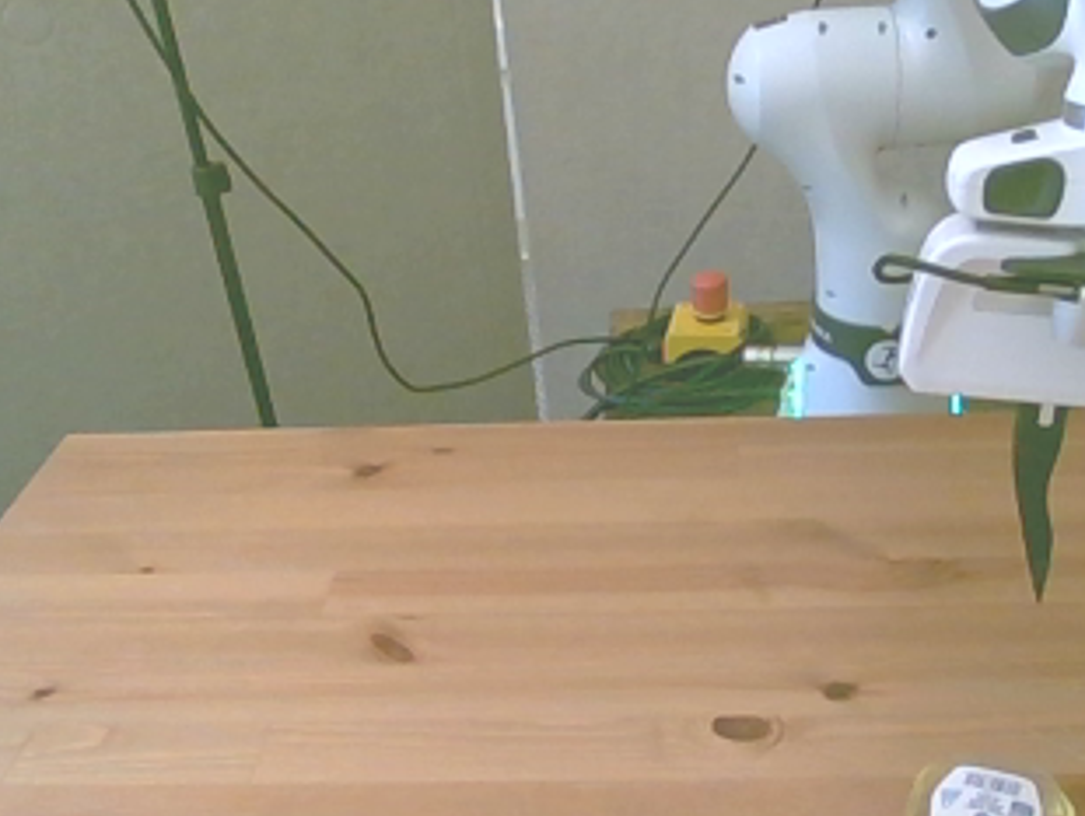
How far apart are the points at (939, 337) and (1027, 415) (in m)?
0.054
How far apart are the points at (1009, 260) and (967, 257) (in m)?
0.017
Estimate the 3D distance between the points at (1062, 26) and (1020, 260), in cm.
9.6
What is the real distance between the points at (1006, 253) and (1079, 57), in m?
0.081
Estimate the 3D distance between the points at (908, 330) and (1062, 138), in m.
0.098
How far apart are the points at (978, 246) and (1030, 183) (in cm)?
3.3
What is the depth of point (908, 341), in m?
0.592
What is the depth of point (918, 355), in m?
0.595
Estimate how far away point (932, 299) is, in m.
0.581
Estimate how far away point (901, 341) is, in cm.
59.4
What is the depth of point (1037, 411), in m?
0.606
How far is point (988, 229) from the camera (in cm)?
56.3
